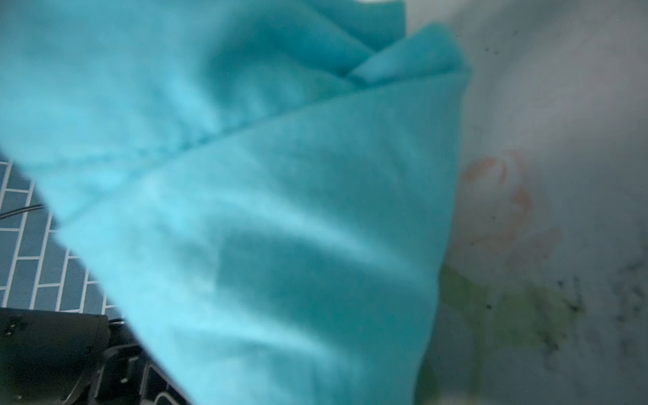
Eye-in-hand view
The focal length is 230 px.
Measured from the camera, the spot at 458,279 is 0.097 meters away.
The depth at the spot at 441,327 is 0.101 meters.
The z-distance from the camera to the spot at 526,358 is 0.079 meters.
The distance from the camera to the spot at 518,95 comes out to 0.086 meters.
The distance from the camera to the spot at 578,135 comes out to 0.074 meters.
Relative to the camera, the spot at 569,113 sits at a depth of 0.076 meters.
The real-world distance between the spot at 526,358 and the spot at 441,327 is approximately 0.029 meters.
